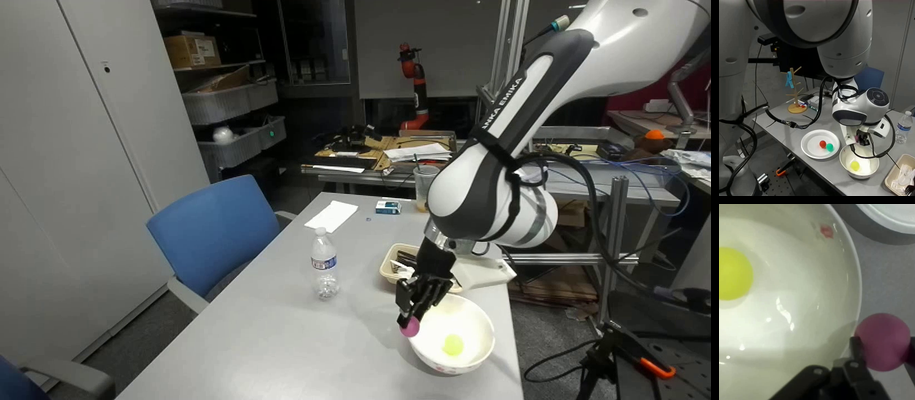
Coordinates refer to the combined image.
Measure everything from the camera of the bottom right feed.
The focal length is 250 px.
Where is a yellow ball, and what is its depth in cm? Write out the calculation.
Position in the image: (724, 273)
Edge pixels: (724, 247), (724, 300)
Size in the image = 300 - 247 = 53 px
Physical size ≈ 3.8 cm
Distance from the camera = focal length * physical size / size in the image = 250 * 3.8 / 53 = 17.9 cm
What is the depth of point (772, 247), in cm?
20.9
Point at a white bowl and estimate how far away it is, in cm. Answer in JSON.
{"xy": [808, 283], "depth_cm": 22.4}
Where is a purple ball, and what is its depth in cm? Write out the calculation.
Position in the image: (883, 327)
Edge pixels: (852, 338), (909, 346)
Size in the image = sqrt((909 - 852)^2 + (346 - 338)^2) = 58 px
Physical size ≈ 3.6 cm
Distance from the camera = focal length * physical size / size in the image = 250 * 3.6 / 58 = 15.5 cm
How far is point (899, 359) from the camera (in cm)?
16.0
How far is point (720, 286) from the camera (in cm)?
17.8
